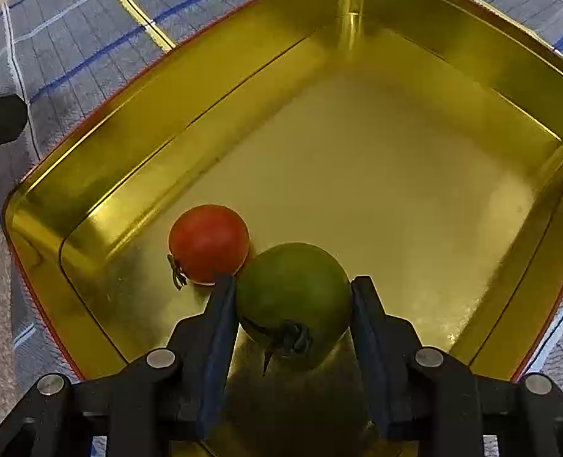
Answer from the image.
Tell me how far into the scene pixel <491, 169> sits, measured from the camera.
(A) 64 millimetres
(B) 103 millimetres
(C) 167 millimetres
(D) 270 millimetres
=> (C) 167 millimetres
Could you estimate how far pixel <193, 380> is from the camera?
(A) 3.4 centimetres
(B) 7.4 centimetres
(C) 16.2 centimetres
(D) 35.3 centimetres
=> (B) 7.4 centimetres
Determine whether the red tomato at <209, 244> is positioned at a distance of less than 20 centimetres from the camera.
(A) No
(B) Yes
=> (B) Yes
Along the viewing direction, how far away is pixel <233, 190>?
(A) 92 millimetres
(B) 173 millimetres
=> (B) 173 millimetres
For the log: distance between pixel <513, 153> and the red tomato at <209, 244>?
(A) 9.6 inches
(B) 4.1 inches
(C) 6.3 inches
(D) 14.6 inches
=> (C) 6.3 inches
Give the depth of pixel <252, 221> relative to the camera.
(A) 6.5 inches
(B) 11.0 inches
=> (A) 6.5 inches
